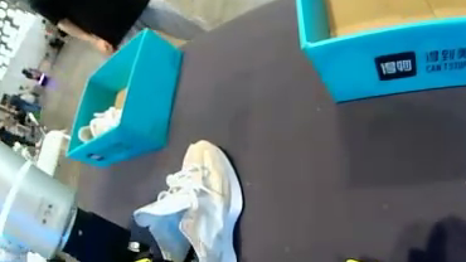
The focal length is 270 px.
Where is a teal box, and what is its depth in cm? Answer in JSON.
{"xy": [462, 51], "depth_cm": 22.7}
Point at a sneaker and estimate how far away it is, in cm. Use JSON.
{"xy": [199, 208], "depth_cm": 39.0}
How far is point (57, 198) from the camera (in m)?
0.237
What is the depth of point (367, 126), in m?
0.367
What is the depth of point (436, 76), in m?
0.289
